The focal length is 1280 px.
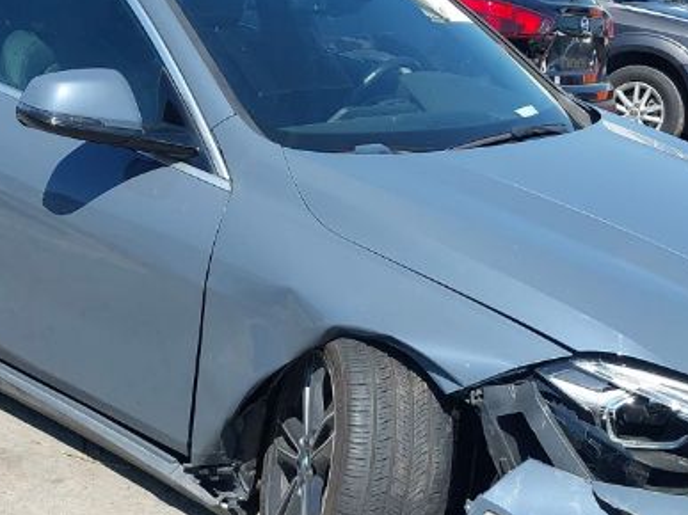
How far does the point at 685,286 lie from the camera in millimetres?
2878

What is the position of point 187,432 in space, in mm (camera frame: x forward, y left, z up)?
(3276, 403, -451)

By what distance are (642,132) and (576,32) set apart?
15.1 feet

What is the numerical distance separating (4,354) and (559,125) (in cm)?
180

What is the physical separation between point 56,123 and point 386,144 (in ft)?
2.80

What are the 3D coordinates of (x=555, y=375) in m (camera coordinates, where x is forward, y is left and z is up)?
(2.65, -0.44, -0.24)

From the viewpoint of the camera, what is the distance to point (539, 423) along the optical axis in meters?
2.64

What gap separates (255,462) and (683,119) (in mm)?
7127

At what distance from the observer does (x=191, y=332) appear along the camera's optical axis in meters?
3.20

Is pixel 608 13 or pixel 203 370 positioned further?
pixel 608 13

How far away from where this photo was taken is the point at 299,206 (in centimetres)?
309

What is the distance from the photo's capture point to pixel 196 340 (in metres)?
3.19

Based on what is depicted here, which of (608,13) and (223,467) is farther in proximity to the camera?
(608,13)

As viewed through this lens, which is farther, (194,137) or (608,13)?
(608,13)

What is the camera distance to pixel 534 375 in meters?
2.67

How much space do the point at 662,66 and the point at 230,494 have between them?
736cm

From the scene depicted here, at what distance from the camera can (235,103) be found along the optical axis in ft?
10.9

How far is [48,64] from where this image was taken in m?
3.67

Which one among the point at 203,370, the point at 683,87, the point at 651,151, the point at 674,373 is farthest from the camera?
the point at 683,87

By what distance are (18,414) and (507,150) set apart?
188 cm

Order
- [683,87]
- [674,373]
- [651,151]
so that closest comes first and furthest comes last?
1. [674,373]
2. [651,151]
3. [683,87]

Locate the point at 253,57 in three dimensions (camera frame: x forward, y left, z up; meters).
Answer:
(3.52, 0.25, 0.54)

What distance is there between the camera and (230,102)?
3335 mm
